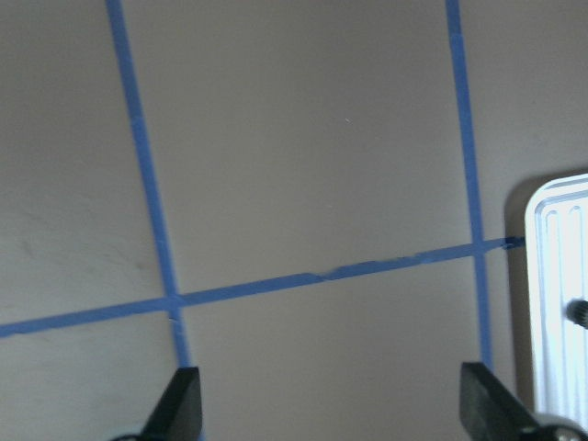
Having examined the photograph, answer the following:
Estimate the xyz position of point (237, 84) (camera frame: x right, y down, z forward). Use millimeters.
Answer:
(-42, -96, 304)

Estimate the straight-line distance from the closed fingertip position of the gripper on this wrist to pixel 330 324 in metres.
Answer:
0.18

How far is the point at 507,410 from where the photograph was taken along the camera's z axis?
0.11 meters

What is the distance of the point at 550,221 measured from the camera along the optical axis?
0.34m

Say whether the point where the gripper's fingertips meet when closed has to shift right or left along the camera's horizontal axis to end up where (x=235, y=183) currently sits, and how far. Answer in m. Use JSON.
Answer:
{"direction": "left", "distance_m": 0.056}

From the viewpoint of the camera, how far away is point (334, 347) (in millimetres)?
339

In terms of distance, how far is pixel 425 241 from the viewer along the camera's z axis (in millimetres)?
334

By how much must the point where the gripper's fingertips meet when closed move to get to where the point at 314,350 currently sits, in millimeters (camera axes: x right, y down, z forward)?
(3, 45, 178)

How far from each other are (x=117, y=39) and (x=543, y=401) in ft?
1.44

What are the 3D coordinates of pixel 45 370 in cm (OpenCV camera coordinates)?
(-18.8, 11.3, 32.0)

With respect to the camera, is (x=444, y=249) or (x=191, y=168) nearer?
(x=191, y=168)

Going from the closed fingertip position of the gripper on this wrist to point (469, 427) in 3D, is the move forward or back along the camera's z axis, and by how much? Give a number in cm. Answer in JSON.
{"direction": "back", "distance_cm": 2.3}

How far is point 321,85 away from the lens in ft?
1.01

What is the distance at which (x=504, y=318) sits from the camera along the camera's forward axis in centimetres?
34.9

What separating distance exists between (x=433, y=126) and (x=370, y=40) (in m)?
0.08

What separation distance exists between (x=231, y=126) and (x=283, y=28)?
0.257 feet

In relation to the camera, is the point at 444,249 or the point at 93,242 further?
the point at 444,249

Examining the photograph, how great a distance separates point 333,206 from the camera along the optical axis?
0.32 m

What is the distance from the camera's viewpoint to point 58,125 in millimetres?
296

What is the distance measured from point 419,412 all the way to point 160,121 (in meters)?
0.31

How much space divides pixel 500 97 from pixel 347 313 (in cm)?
20.2

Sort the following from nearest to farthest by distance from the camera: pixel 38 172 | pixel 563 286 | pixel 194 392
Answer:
pixel 194 392, pixel 38 172, pixel 563 286

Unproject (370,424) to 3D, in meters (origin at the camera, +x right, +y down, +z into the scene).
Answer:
(0.062, 0.168, 0.352)

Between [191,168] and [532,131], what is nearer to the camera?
[191,168]

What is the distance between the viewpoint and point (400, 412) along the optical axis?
352 millimetres

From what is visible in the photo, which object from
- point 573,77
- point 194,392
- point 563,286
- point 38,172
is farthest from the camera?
point 563,286

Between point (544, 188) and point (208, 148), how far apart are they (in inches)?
9.99
